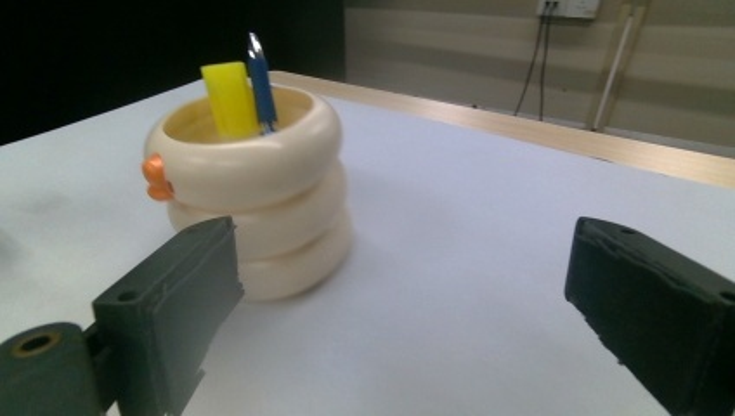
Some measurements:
**what is distance of pixel (455,61) to the camera**
About 1.439 m.

**I'd like the distance from the camera to the cup near (250,189).**
About 0.169 m.

**Going by depth from the camera, is pixel (40,184) the nearer one relative to pixel (364,293)? Reply YES or NO.**
NO.

**How far is pixel (59,212) from where the picture was taken?**
About 0.306 m.

**What's the range from the camera to pixel (33,33)?**
About 0.898 m.

**Where along the depth axis is pixel (255,141), counting from the camera?**
About 0.168 m.

